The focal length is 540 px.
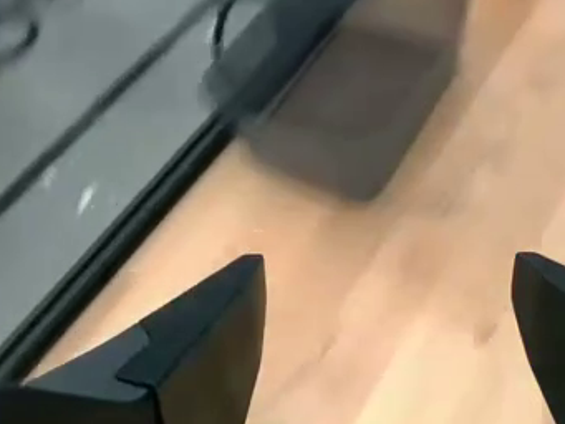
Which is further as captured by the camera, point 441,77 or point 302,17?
point 302,17

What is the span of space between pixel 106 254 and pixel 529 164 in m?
0.317

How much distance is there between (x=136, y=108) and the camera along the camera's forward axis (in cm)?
188.5

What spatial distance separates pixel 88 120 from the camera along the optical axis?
1916 millimetres

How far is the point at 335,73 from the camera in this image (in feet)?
1.546

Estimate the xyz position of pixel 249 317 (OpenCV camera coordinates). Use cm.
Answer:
(-0.5, 1.8, 9.2)

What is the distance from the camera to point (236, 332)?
8.5 centimetres

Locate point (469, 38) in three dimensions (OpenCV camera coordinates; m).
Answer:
(0.167, -0.154, 0.458)

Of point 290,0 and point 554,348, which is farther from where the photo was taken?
point 290,0

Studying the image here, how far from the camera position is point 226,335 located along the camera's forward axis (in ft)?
0.265

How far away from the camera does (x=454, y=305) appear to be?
341 mm

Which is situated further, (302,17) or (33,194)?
(33,194)

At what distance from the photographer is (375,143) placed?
1.141 feet

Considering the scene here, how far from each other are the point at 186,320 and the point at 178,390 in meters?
0.013

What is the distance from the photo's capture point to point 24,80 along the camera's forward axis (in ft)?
6.911

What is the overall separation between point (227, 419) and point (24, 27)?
2584 millimetres

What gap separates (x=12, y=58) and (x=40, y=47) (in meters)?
0.117

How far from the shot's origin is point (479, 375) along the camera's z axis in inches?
12.43

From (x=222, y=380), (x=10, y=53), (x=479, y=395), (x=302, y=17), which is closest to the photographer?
(x=222, y=380)

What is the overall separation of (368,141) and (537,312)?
253 mm

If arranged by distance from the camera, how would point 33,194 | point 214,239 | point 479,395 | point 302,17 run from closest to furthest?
point 479,395 → point 214,239 → point 302,17 → point 33,194

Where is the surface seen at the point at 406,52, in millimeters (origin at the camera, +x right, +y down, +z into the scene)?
(111, -143, 465)

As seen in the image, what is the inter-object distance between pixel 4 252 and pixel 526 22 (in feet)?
5.360
